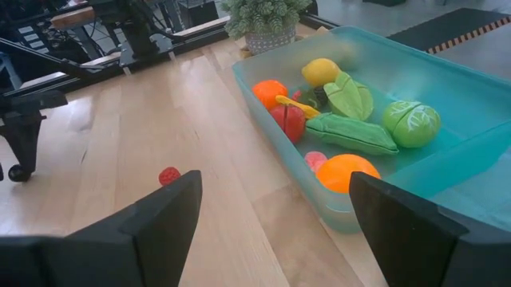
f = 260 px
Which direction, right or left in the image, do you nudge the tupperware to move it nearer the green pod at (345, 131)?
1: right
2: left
2
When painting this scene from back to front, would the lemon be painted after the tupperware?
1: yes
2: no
2
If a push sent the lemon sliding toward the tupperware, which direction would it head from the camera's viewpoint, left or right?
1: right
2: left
1
